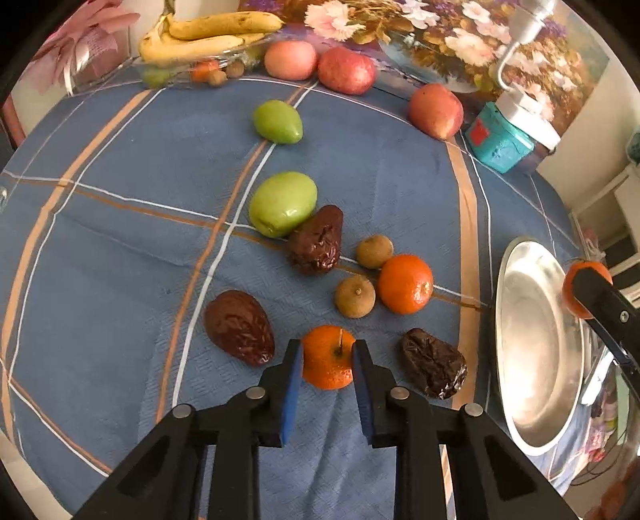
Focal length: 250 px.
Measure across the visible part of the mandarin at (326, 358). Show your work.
Real size: about 3.7 cm
Opposite edges: (324, 390), (329, 324)
Size in pixels = sqrt((329 - 324)^2 + (390 - 324)^2) = 66 px
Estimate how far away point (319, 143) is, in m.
0.207
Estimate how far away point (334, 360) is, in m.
0.120
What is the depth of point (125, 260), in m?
0.136
